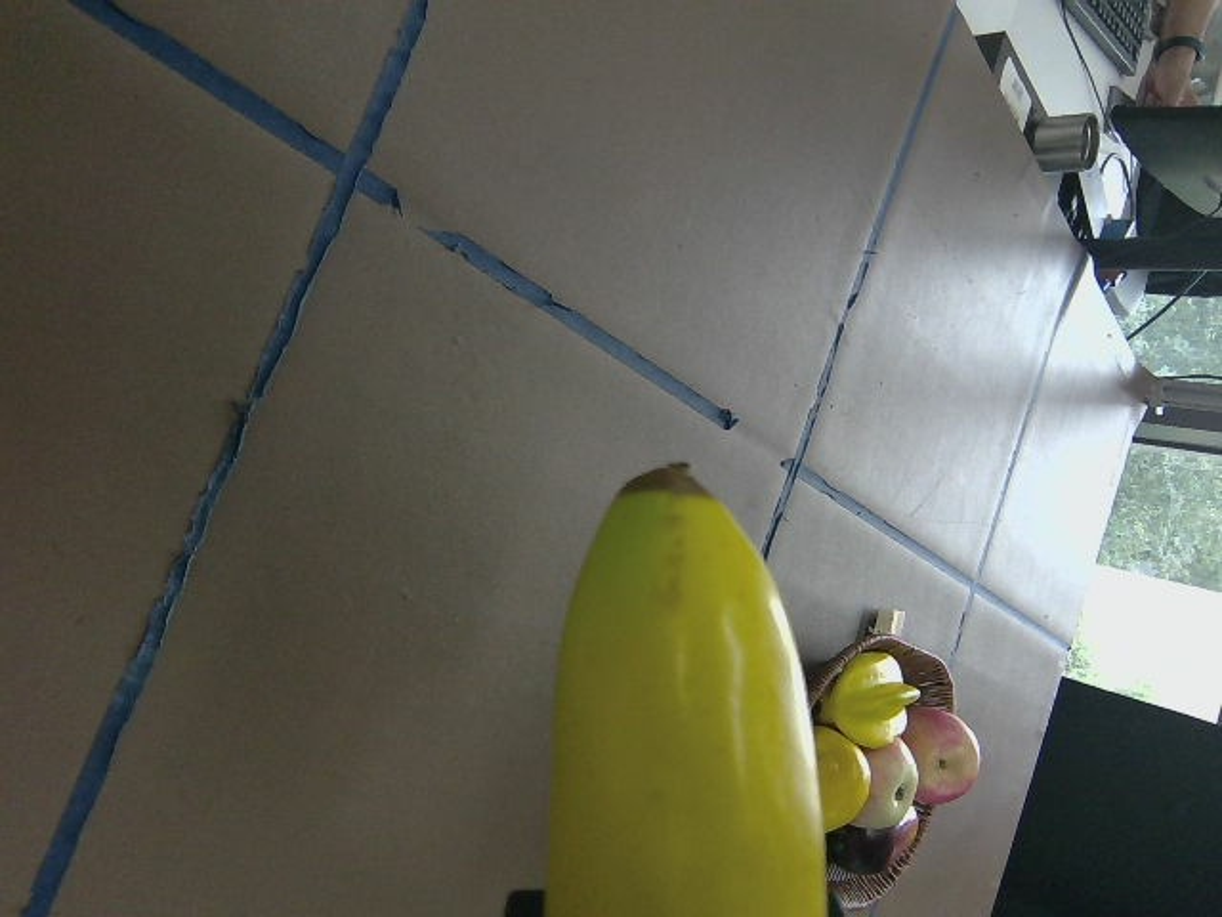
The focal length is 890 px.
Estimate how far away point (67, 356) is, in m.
0.31
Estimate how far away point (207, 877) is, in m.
0.38
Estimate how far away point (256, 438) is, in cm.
36.6
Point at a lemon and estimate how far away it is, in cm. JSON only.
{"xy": [842, 763], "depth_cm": 65.0}
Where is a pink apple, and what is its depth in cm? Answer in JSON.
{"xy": [944, 746], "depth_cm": 77.4}
